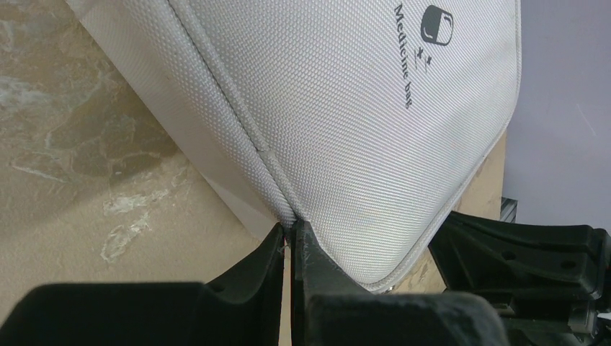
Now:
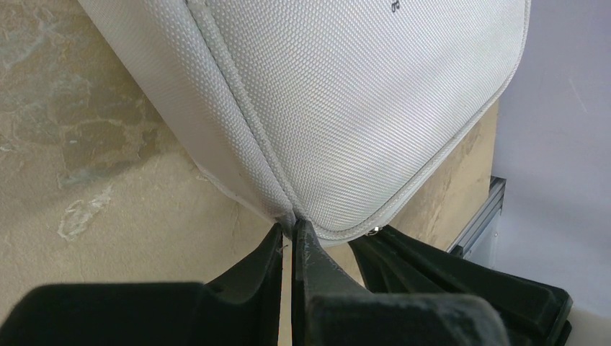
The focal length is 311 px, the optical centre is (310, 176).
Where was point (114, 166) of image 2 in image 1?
[152, 194]
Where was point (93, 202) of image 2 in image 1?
[132, 227]
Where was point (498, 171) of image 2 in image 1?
[509, 193]
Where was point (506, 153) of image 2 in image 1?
[517, 175]
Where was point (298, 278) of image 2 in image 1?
on the gripper
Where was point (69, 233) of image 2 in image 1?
[110, 255]
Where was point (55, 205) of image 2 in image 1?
[99, 230]
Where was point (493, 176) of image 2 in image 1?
[504, 198]
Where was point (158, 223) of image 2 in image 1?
[187, 246]
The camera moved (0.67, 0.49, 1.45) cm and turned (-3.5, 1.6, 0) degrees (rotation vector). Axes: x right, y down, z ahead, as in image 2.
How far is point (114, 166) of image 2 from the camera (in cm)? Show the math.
Match in image 1: (152, 194)
Lens distortion: small
With the camera's turn undone = (152, 194) rotated by (3.5, -1.6, 0) degrees = (141, 175)
Disparity in x = 141 - 114 = 27 px
Pixels from centre = 141 - 310 = -169 px
Depth = (focal length * move right - pixels from centre * move ahead) / disparity = (311 * 0.67 - (-169) * 1.45) / 27 = (208.37 - (-245.05)) / 27 = 453.42 / 27 = 16.8 cm
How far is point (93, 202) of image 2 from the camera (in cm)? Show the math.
Match in image 1: (132, 227)
Lens distortion: small
With the camera's turn undone = (132, 227) rotated by (3.5, -1.6, 0) degrees = (122, 208)
Disparity in x = 122 - 93 = 29 px
Pixels from centre = 122 - 310 = -188 px
Depth = (focal length * move right - pixels from centre * move ahead) / disparity = (311 * 0.67 - (-188) * 1.45) / 29 = (208.37 - (-272.6)) / 29 = 480.97 / 29 = 16.6 cm
